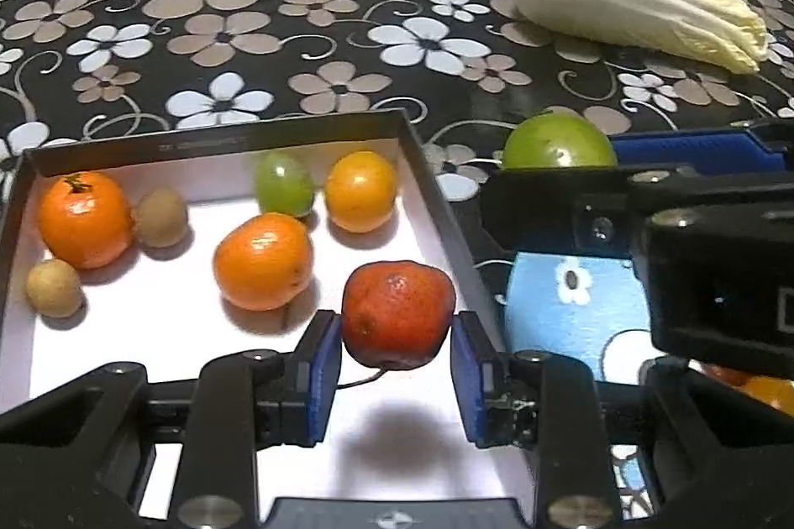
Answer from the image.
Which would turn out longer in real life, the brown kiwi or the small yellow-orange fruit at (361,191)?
The small yellow-orange fruit.

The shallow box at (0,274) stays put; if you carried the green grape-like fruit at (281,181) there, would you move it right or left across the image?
Left.

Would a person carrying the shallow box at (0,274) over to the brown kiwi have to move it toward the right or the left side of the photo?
Right.

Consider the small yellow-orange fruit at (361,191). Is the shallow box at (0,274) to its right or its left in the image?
Left.

